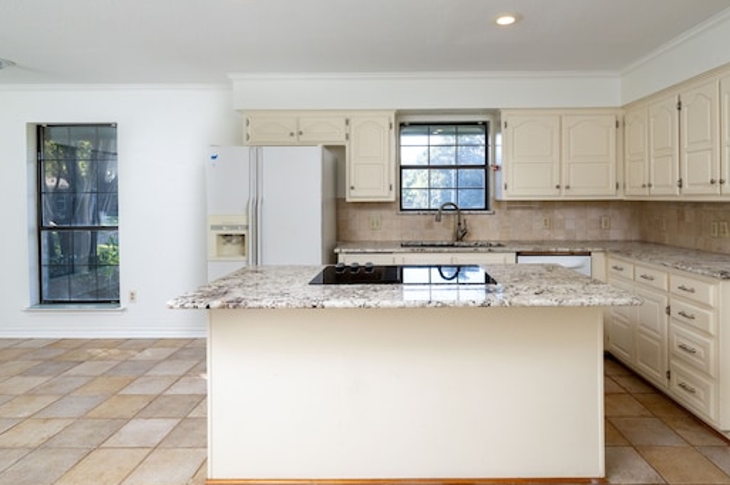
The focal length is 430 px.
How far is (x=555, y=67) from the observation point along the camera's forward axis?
11.3ft

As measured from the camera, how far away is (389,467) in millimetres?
1968

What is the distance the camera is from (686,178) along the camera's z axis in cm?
284

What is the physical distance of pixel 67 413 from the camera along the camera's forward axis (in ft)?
9.37

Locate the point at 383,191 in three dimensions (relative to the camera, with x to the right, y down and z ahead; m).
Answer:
(0.17, -0.46, 3.82)

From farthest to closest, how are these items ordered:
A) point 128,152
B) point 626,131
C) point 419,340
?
point 128,152, point 626,131, point 419,340

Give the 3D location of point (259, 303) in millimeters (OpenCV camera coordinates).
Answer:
(-394, 228, 1688)

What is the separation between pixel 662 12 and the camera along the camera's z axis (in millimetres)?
2396

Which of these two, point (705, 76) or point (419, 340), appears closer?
point (419, 340)

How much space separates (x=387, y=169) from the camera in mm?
3802

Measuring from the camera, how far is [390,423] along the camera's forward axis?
195 cm

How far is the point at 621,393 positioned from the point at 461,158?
7.95 feet

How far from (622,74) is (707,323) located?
7.52 ft

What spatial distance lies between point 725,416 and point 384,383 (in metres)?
1.84

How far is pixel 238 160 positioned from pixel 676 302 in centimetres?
318

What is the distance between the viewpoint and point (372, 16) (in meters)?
2.54

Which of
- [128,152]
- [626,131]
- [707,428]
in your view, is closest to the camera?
[707,428]

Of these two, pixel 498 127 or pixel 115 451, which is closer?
pixel 115 451

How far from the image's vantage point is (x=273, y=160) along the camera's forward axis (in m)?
3.42

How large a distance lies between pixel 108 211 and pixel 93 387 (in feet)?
6.18

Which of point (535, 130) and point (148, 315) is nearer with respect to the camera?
point (535, 130)

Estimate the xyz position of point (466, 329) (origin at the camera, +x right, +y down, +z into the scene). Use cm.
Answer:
(45, 38, 190)

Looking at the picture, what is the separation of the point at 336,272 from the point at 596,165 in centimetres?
272
